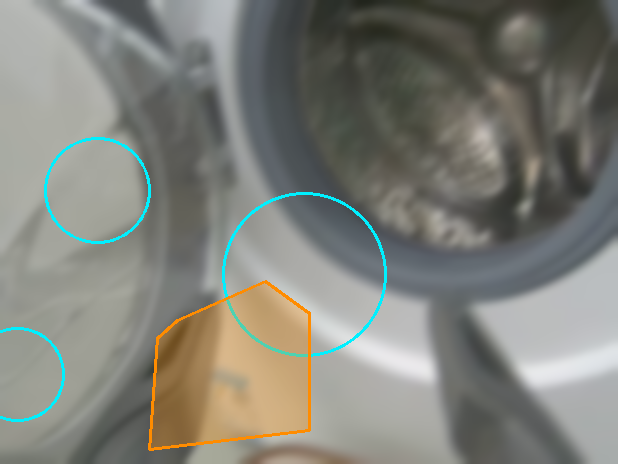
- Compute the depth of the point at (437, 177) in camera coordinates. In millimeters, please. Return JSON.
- {"result_mm": 853}
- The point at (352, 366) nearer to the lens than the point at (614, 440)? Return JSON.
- {"result": false}
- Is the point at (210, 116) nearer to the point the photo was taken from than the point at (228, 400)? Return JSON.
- {"result": true}
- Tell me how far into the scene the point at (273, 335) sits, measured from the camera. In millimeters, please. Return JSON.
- {"result_mm": 600}
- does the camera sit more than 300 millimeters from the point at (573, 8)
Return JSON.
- {"result": true}
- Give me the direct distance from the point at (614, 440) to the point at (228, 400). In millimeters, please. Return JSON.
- {"result_mm": 475}
